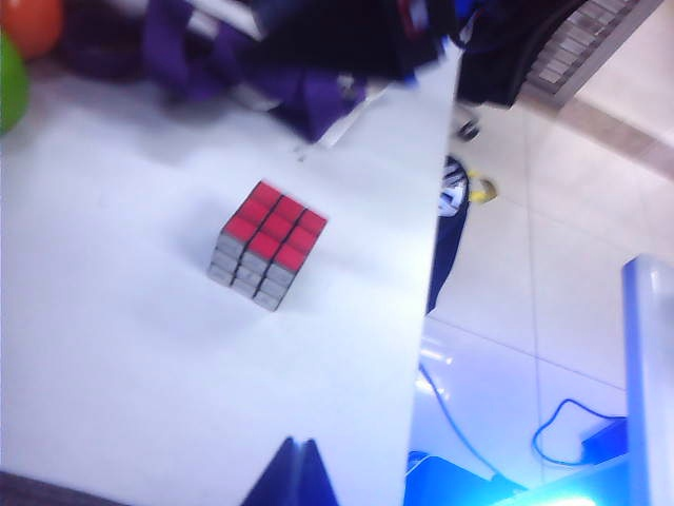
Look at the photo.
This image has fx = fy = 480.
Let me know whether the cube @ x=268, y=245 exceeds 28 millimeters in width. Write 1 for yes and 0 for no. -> 1
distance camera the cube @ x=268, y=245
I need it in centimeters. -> 31.9 centimeters
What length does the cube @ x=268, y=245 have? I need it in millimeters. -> 80 millimeters
